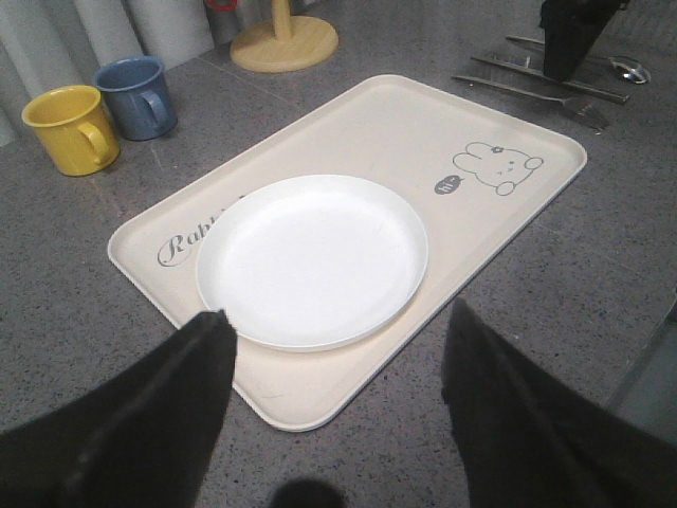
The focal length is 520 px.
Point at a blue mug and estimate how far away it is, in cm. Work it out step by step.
Location: (132, 85)
Opposite edges: (124, 58), (145, 139)
Apparent size = sqrt((145 - 124)**2 + (139 - 58)**2) = 84 px
Real size ~ 9.2 cm
Distance = focal length * real size / apparent size = 520 * 9.2 / 84 = 57.0 cm
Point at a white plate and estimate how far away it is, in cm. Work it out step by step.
Location: (315, 258)
Opposite edges: (197, 262), (426, 262)
Apparent size = 426 - 197 = 229 px
Real size ~ 18.4 cm
Distance = focal length * real size / apparent size = 520 * 18.4 / 229 = 41.8 cm
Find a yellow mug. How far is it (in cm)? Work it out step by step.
Location: (67, 116)
Opposite edges: (55, 89), (86, 174)
Apparent size = sqrt((86 - 55)**2 + (174 - 89)**2) = 90 px
Real size ~ 9.2 cm
Distance = focal length * real size / apparent size = 520 * 9.2 / 90 = 53.2 cm
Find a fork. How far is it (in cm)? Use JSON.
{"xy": [579, 106], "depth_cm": 55.3}
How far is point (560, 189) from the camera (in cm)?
45.2
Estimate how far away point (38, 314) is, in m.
0.419
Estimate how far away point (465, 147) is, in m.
0.518
